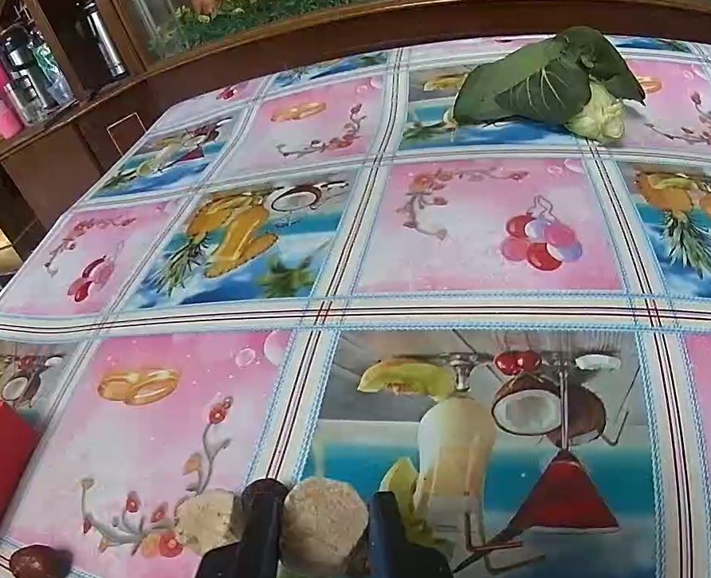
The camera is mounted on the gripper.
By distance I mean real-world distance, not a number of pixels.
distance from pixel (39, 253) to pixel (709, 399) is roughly 46.7 cm
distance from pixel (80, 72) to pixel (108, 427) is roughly 150.1 cm
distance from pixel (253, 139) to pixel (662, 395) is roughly 37.2 cm
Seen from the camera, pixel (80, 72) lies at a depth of 126.6 cm.
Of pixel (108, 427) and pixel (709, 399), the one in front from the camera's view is pixel (709, 399).
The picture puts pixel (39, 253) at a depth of 36.5 cm.
